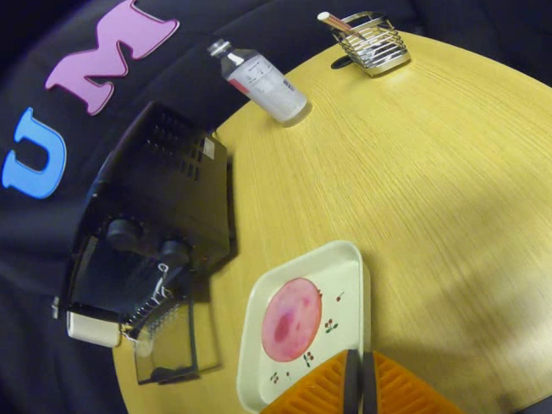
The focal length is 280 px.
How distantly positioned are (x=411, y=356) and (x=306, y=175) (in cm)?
25.6

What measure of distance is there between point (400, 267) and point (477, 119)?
18.8cm

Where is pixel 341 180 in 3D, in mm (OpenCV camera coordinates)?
(69, -33, 291)

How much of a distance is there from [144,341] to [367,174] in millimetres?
523

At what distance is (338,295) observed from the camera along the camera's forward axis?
192mm

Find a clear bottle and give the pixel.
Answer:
[263,83]

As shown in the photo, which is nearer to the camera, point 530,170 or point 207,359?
point 530,170

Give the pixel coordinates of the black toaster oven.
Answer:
[162, 183]

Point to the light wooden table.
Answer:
(488, 208)

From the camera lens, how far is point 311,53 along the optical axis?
0.664m

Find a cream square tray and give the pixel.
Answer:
(352, 267)

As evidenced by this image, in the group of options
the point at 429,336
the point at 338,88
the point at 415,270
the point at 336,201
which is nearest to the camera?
the point at 429,336

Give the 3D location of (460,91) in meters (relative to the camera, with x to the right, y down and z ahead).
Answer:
(0.192, -0.164, 0.242)

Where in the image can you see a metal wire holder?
[376, 43]

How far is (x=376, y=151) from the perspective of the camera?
279 millimetres

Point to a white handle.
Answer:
[94, 327]

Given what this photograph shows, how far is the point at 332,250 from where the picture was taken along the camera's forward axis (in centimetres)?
20.6

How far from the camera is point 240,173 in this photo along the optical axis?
46.2 cm

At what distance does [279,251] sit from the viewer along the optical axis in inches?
11.96

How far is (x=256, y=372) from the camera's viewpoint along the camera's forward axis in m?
0.202

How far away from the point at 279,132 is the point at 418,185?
28.0 centimetres

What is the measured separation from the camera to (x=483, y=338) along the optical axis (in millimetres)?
122

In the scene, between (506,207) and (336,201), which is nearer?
(506,207)
